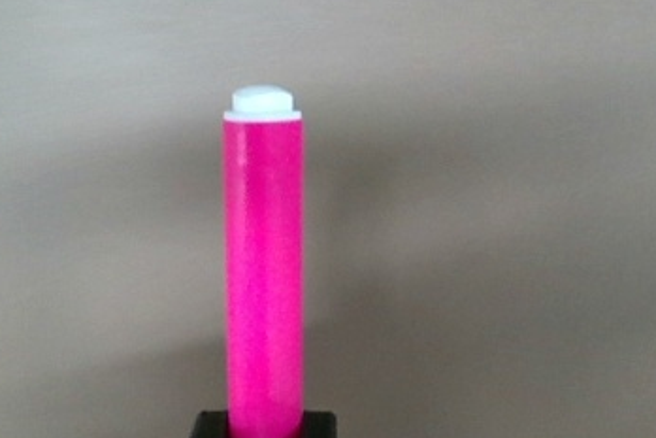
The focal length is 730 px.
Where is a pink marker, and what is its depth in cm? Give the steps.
Position in the image: (262, 125)
Opposite edges: (229, 355), (302, 355)
Span in the image = 302 − 229 = 73 px
Physical span ≈ 1.5 cm
Distance from the camera = focal length × physical span / span in the image = 730 × 1.5 / 73 = 15.0 cm
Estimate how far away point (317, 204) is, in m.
0.224
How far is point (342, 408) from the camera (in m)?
0.237
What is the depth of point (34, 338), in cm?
22.4
